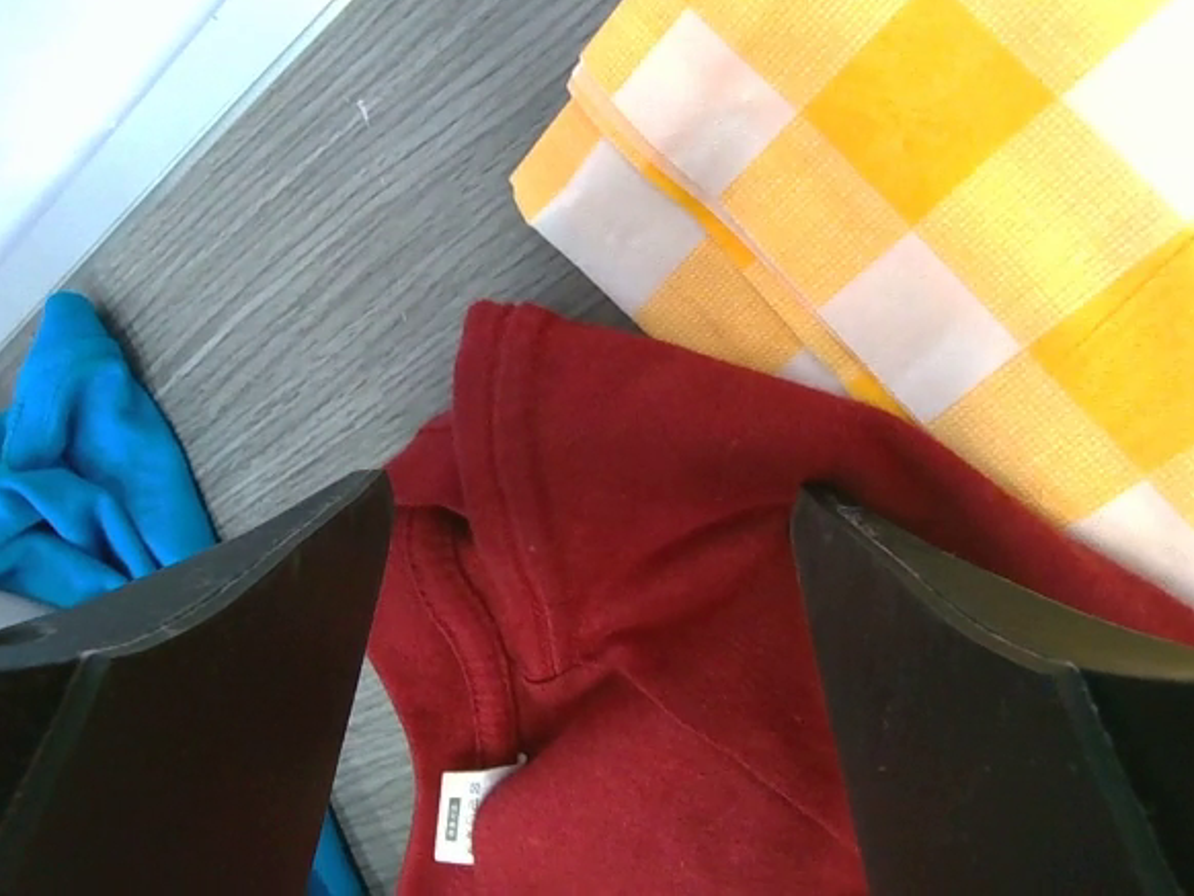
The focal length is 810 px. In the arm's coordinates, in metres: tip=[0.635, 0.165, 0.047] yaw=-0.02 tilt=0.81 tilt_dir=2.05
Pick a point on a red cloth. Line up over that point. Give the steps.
Red cloth: pixel (591, 609)
Spot straight below the gripper: (589, 498)
Gap right in the picture ≈ -0.002 m
Gap up in the picture ≈ -0.023 m
Picture right, in the arm's axes = (cos(yaw), sin(yaw)) = (cos(-0.02), sin(-0.02)) = (1.000, -0.020)
Picture up, in the arm's axes = (-sin(yaw), cos(yaw)) = (0.020, 1.000)
Move = gap right · picture right + gap up · picture up = -0.002 · (1.000, -0.020) + (-0.023) · (0.020, 1.000) = (-0.002, -0.023) m
Target = tip + move = (0.635, 0.165) + (-0.002, -0.023) = (0.633, 0.142) m
Distance to move = √((-0.002)² + (-0.023)²) = 0.023 m
Lined up before the move (within 0.02 m)? 0.023 ≥ 0.02, so no
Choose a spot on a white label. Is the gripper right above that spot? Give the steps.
White label: pixel (464, 792)
Spot straight below the gripper: (589, 498)
Gap right in the picture ≈ -0.034 m
Gap up in the picture ≈ -0.077 m
Picture right, in the arm's axes = (cos(yaw), sin(yaw)) = (cos(-0.02), sin(-0.02)) = (1.000, -0.020)
Picture up, in the arm's axes = (-sin(yaw), cos(yaw)) = (0.020, 1.000)
Move = gap right · picture right + gap up · picture up = -0.034 · (1.000, -0.020) + (-0.077) · (0.020, 1.000) = (-0.036, -0.076) m
Target = tip + move = (0.635, 0.165) + (-0.036, -0.076) = (0.599, 0.089) m
Distance to move = √((-0.036)² + (-0.076)²) = 0.084 m
Lined up (within 0.02 m)? 0.084 ≥ 0.02, so no
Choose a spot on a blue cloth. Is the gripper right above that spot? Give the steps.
Blue cloth: pixel (72, 497)
Spot straight below the gripper: (589, 498)
Gap right in the picture ≈ -0.146 m
Gap up in the picture ≈ -0.018 m
Picture right, in the arm's axes = (cos(yaw), sin(yaw)) = (cos(-0.02), sin(-0.02)) = (1.000, -0.020)
Picture up, in the arm's axes = (-sin(yaw), cos(yaw)) = (0.020, 1.000)
Move = gap right · picture right + gap up · picture up = -0.146 · (1.000, -0.020) + (-0.018) · (0.020, 1.000) = (-0.146, -0.015) m
Target = tip + move = (0.635, 0.165) + (-0.146, -0.015) = (0.489, 0.150) m
Distance to move = √((-0.146)² + (-0.015)²) = 0.147 m
Lined up (within 0.02 m)? 0.147 ≥ 0.02, so no
